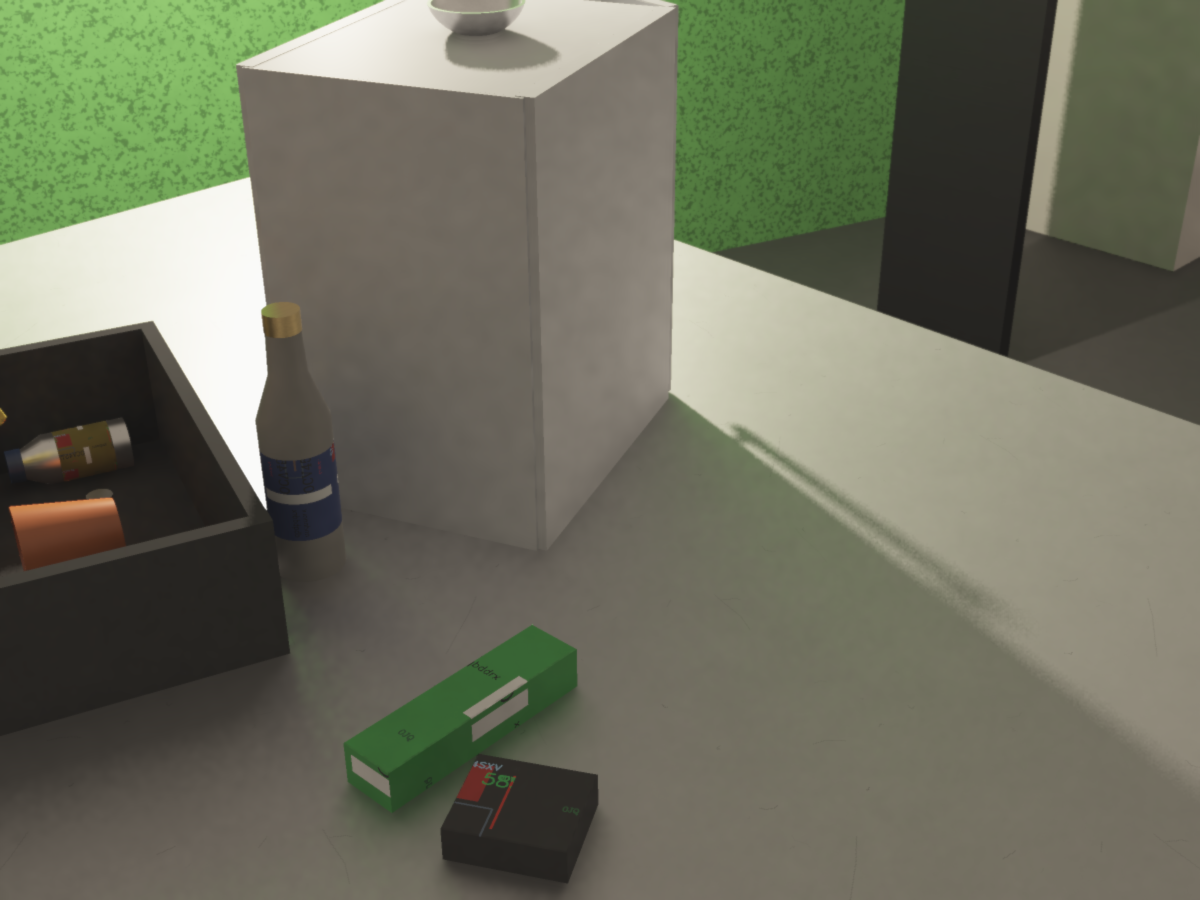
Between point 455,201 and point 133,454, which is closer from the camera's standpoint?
point 455,201

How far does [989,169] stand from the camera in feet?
10.713

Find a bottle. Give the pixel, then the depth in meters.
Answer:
[297,454], 1.176 meters

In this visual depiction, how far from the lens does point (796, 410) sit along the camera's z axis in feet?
4.905

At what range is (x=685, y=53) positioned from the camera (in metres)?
3.791

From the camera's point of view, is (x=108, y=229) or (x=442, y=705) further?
(x=108, y=229)

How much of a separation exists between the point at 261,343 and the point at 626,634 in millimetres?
666

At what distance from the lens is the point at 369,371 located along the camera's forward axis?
49.33 inches

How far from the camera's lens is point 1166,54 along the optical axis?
3.763 meters

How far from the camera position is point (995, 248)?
3.324 metres

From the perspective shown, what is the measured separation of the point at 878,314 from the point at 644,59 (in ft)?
1.751

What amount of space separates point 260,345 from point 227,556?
0.590 metres

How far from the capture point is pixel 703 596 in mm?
1213

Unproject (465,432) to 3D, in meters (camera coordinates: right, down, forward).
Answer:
(-0.112, -0.015, 1.244)

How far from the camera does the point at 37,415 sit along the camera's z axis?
1378 millimetres

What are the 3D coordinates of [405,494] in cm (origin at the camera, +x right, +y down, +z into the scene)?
(-16.9, 3.9, 130.0)

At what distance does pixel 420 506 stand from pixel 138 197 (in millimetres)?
2267

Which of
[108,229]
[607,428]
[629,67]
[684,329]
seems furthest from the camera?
[108,229]
